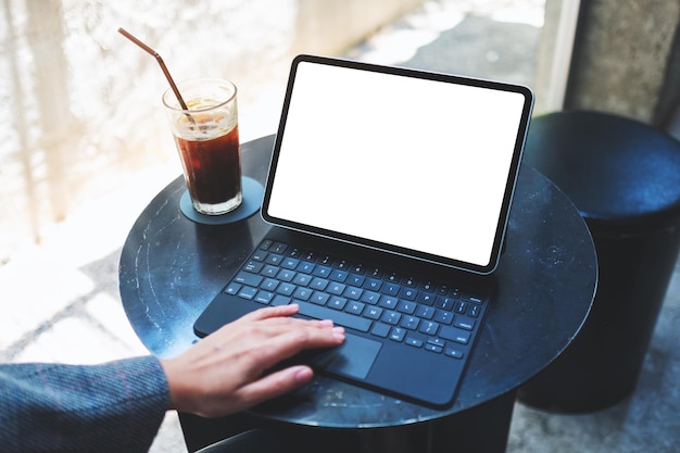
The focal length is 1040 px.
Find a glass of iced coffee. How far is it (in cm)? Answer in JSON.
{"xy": [208, 142], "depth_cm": 120.2}
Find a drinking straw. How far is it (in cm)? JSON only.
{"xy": [160, 63], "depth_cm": 118.8}
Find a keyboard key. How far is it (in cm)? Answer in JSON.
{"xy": [335, 316], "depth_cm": 108.3}
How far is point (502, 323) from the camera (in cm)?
108.2
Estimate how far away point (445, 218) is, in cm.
112.9
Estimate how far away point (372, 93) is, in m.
1.166
